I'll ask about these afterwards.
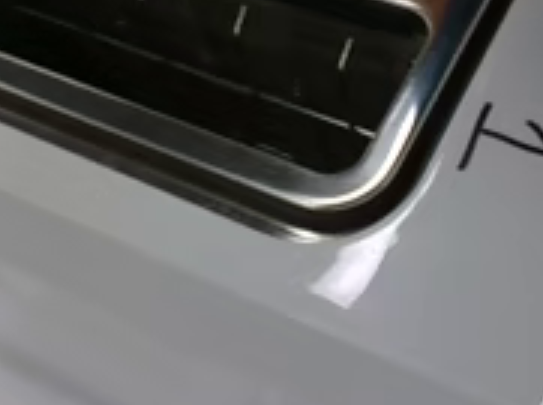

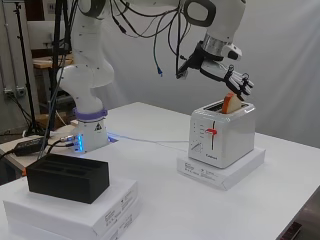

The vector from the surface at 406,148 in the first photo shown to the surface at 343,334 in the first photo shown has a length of 34 mm.
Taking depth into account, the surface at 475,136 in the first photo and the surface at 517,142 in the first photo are 7 mm apart.
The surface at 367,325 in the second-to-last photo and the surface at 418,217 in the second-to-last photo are 20 mm apart.
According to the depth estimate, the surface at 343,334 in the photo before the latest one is 145 mm from the camera.
